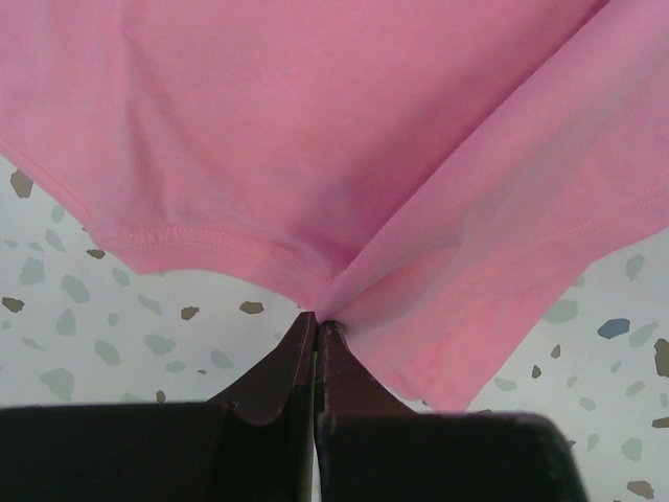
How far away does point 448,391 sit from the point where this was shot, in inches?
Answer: Close to 8.9 inches.
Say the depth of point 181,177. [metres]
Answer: Estimated at 0.202 metres.
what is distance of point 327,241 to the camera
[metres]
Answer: That's 0.208 metres.
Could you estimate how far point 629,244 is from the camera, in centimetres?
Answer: About 19.0 centimetres.
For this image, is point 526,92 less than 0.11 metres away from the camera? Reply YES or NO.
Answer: NO
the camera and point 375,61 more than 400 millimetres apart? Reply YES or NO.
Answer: NO
